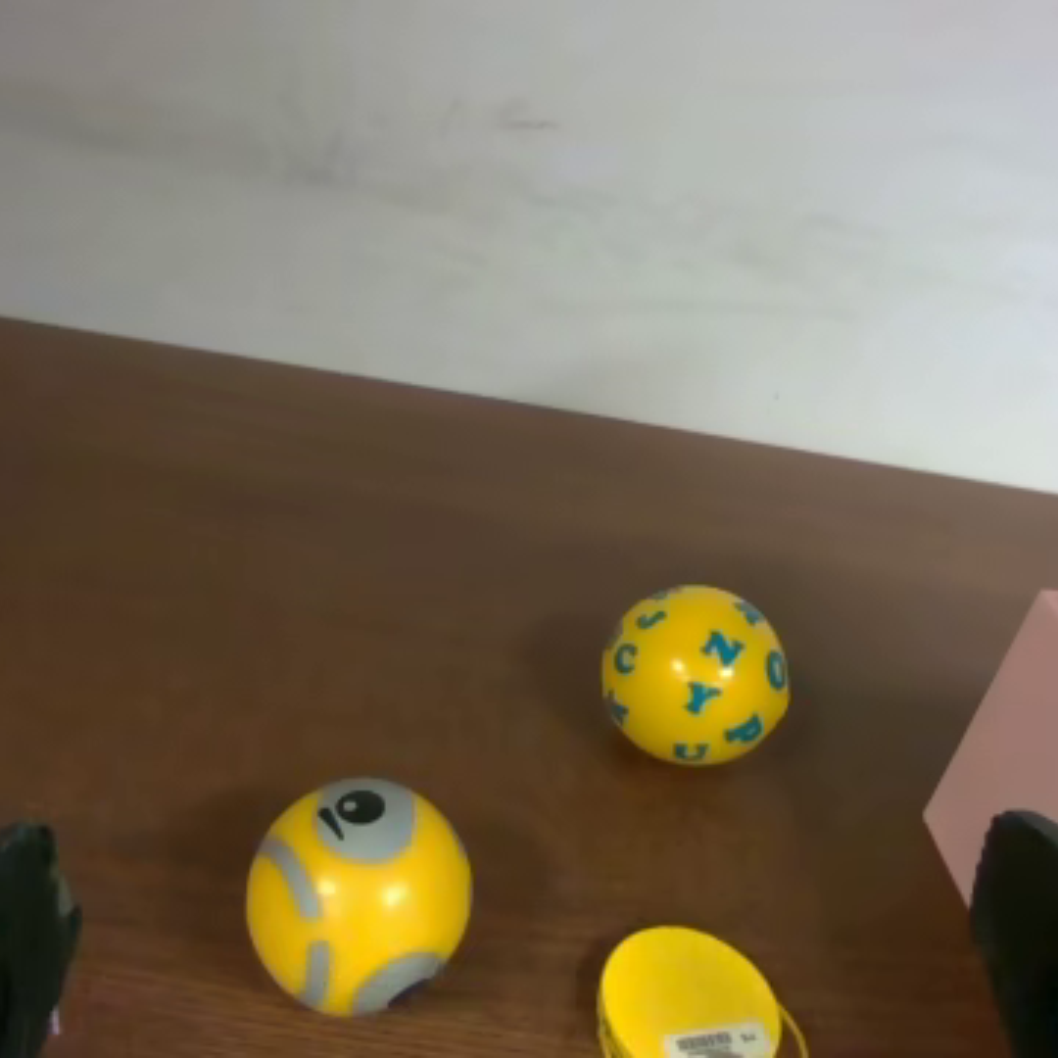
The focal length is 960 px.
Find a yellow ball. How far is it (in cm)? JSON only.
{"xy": [362, 865], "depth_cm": 22.7}
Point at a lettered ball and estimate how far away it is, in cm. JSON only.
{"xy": [695, 671], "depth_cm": 31.8}
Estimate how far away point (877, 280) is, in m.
0.573
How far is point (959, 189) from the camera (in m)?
0.545
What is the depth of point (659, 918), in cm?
29.5
